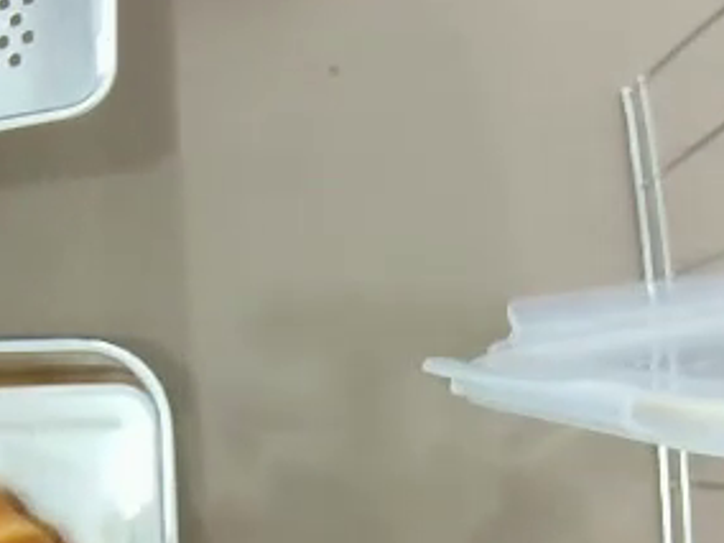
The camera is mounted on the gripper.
How far is pixel 159,404 located from pixel 24,87?
1: 11 centimetres
2: 22 centimetres
=> 1: 11 centimetres
Looking at this photo, what's the depth of pixel 24,87?
1: 6 centimetres
2: 12 centimetres
3: 3 centimetres
4: 26 centimetres
=> 4: 26 centimetres
camera to pixel 444,184 distance pls
1: 9 centimetres
2: 34 centimetres
3: 68 centimetres
4: 17 centimetres
=> 2: 34 centimetres
Pixel 159,404 is it farther from camera than pixel 630,29?
1: No
2: Yes
=> 1: No
what depth is pixel 146,6 at
1: 22 centimetres
2: 92 centimetres
3: 36 centimetres
4: 57 centimetres
=> 3: 36 centimetres
depth of pixel 261,161
1: 17 centimetres
2: 34 centimetres
3: 8 centimetres
=> 2: 34 centimetres
How much distance separates the camera from pixel 429,123?
1: 24 centimetres
2: 35 centimetres
=> 2: 35 centimetres
